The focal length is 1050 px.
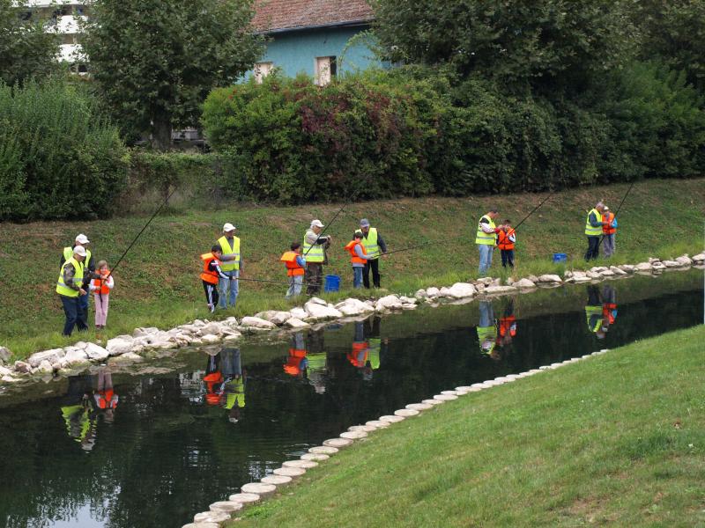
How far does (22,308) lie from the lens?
20688mm

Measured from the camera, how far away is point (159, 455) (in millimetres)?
12523

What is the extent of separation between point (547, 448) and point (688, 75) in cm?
3849

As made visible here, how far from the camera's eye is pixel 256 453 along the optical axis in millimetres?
12422

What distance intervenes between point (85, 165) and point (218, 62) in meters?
9.61

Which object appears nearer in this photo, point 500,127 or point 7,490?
point 7,490

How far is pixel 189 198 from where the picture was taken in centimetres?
2875

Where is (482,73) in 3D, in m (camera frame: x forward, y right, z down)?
(36.00, 4.44, -6.52)

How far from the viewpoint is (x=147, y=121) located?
33719mm

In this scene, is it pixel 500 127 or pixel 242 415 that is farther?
pixel 500 127

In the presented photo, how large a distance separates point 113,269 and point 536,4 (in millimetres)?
19455

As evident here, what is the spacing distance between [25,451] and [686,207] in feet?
104

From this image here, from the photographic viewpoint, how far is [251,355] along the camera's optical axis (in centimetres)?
1858

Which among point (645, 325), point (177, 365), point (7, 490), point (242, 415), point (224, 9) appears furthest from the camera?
point (224, 9)

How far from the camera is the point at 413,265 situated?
28.5 m

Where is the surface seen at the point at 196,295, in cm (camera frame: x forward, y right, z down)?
(2328, -344, 69)

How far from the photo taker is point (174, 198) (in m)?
28.3

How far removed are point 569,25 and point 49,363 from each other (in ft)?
78.6

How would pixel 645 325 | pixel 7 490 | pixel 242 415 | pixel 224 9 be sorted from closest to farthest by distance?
pixel 7 490 → pixel 242 415 → pixel 645 325 → pixel 224 9

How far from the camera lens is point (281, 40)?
1746 inches

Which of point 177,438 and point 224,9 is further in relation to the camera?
point 224,9

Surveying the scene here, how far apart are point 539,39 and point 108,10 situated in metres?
14.5

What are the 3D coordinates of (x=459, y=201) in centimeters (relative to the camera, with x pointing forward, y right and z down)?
(3438, 350, -206)
